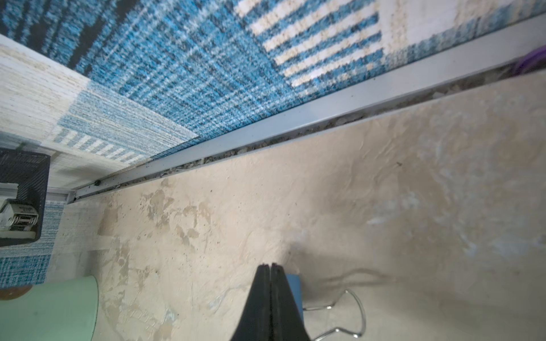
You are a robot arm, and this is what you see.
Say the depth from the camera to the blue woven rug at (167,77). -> 16.0 cm.
